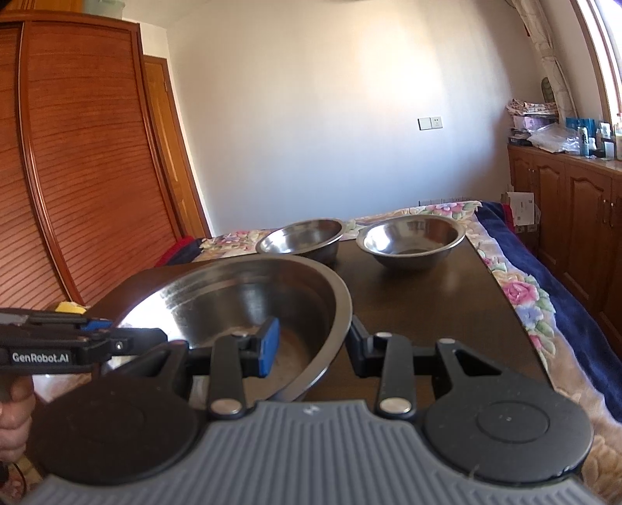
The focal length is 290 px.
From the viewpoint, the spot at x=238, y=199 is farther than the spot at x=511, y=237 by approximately 136 centimeters.
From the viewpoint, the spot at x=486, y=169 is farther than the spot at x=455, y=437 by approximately 165 centimeters.
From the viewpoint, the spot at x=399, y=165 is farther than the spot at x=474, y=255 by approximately 156 centimeters.
